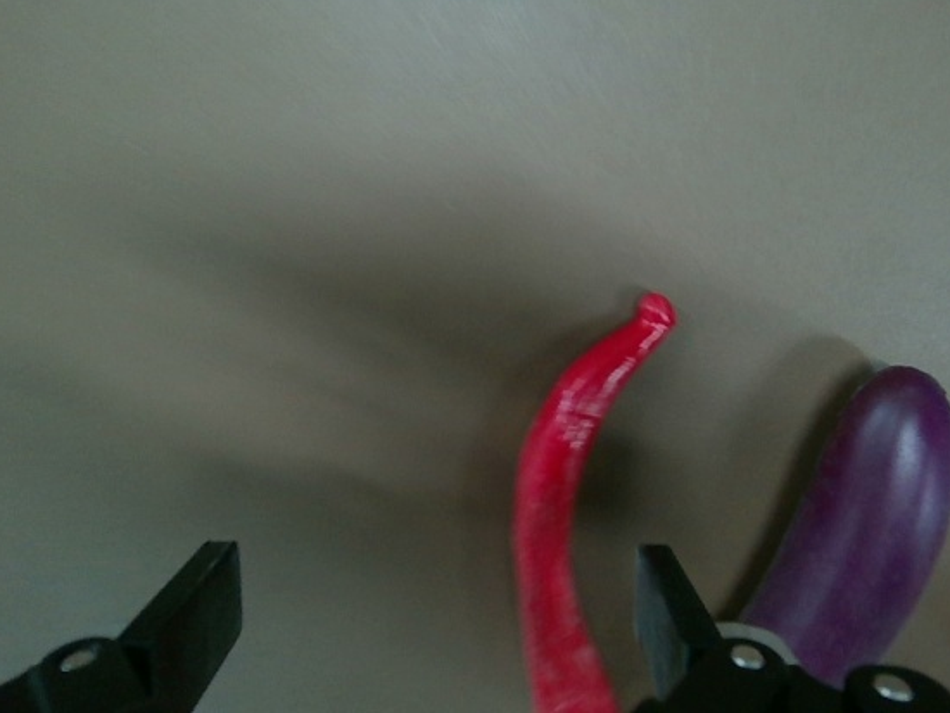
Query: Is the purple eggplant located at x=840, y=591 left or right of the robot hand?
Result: Relative to my fingers, the purple eggplant located at x=840, y=591 is on my right.
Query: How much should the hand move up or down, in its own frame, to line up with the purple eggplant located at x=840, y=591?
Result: The up/down move of the end effector in its own frame that lines it up with the purple eggplant located at x=840, y=591 is 0.027 m down.
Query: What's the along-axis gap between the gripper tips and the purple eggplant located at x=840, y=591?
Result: Measured along the approach axis, the fingertips are short of the purple eggplant located at x=840, y=591 by 0.035 m.
